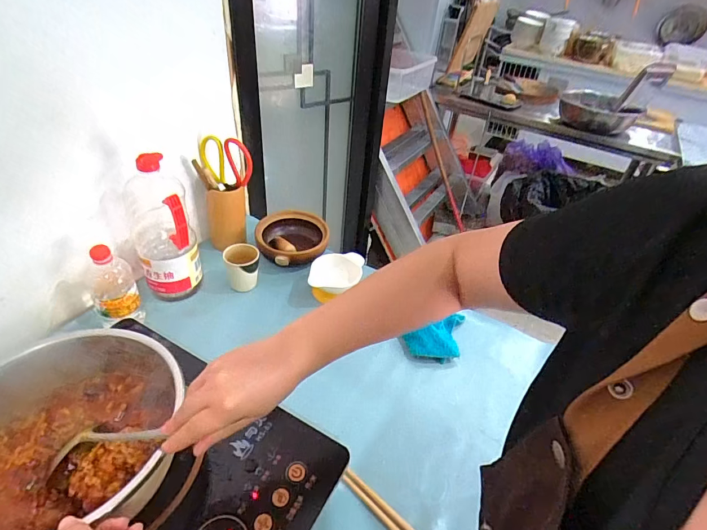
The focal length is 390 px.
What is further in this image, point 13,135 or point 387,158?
point 387,158

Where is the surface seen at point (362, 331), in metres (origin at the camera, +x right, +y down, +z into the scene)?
(0.009, 0.068, 0.398)

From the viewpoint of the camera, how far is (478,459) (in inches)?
23.53

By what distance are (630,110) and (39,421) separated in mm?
2274

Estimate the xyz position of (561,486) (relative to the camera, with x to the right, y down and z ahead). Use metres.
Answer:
(0.113, 0.120, 0.214)

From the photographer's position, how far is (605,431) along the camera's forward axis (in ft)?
0.680

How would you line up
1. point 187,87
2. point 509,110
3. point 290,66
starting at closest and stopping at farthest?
point 187,87, point 290,66, point 509,110

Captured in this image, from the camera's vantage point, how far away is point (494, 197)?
229.8 cm

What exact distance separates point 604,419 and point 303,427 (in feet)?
1.296

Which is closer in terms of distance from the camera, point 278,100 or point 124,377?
point 124,377

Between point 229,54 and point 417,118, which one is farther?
point 417,118

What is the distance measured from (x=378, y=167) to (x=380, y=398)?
1276mm

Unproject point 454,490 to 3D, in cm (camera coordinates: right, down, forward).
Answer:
(14.2, 31.9, 55.6)

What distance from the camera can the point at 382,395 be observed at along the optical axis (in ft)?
2.209

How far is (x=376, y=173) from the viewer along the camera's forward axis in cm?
176.5

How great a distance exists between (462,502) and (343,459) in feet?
0.627

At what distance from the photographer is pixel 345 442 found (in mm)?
591

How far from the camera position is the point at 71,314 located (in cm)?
70.9

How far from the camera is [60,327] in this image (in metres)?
0.700

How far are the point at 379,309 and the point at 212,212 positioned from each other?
633mm

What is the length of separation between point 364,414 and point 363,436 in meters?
0.039

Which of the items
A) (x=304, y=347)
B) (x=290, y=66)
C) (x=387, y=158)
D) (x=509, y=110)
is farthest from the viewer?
(x=509, y=110)

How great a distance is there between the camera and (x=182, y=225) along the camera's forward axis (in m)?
0.707
